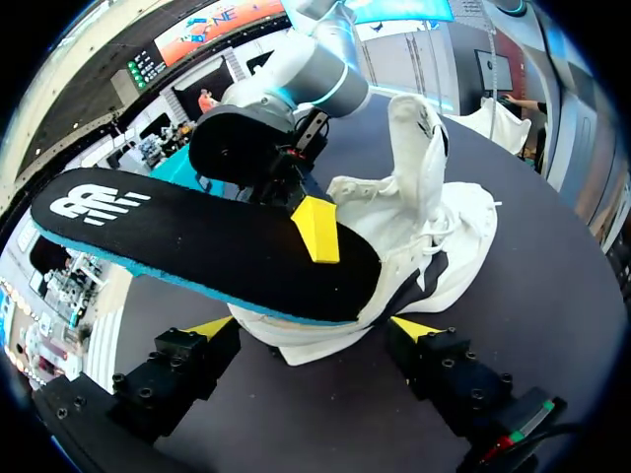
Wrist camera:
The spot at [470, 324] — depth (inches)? 5.8in
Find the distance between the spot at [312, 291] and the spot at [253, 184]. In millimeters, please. 117mm
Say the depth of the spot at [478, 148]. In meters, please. 0.301m
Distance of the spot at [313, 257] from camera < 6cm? nope
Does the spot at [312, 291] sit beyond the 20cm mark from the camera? nope
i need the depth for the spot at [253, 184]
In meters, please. 0.178m
